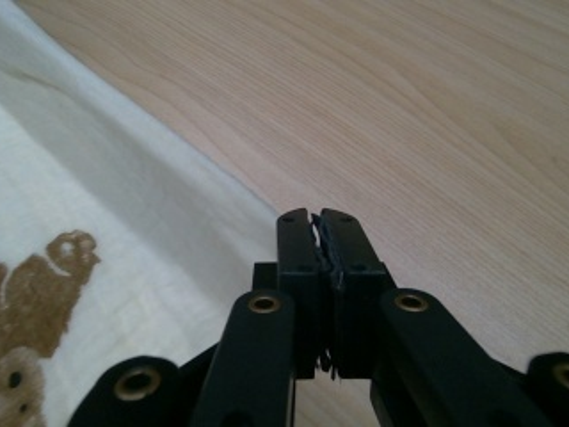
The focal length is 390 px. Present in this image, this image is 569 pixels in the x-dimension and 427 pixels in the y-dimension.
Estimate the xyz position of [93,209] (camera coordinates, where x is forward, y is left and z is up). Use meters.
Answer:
(0.174, 0.086, 0.002)

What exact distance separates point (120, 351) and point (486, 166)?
0.182m

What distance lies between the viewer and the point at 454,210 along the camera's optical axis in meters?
0.175

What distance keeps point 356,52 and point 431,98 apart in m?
0.054

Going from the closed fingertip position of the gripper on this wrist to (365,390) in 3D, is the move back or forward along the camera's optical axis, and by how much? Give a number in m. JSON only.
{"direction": "forward", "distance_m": 0.024}

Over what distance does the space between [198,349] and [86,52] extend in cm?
19.2

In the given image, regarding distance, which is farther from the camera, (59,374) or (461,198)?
(461,198)

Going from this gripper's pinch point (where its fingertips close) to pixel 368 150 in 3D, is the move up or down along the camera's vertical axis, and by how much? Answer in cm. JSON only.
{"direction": "up", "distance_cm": 3.8}

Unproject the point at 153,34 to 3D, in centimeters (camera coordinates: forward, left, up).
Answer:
(23.9, 8.1, 11.1)

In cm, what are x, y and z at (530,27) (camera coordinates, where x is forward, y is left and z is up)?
(24.6, -15.8, 11.9)

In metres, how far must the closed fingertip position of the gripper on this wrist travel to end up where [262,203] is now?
0.067

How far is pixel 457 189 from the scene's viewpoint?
181 mm

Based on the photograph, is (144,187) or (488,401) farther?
(144,187)

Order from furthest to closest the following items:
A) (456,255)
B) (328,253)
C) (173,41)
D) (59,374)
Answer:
(173,41)
(456,255)
(59,374)
(328,253)

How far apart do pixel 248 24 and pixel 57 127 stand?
130mm

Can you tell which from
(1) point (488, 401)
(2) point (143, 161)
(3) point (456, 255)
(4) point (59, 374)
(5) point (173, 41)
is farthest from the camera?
(5) point (173, 41)

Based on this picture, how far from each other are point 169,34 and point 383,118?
0.142 metres

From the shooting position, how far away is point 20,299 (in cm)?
15.2

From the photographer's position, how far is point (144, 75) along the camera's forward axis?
8.62 inches

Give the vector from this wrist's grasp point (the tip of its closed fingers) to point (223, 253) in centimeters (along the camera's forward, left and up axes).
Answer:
(5.1, 3.4, -1.0)

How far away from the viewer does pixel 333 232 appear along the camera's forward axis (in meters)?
0.089

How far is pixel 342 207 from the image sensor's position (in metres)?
0.176

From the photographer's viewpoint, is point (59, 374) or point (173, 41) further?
point (173, 41)

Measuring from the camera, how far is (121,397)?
53 millimetres

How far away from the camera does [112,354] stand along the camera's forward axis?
0.466ft

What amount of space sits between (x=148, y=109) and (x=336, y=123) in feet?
0.329

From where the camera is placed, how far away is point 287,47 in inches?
9.17
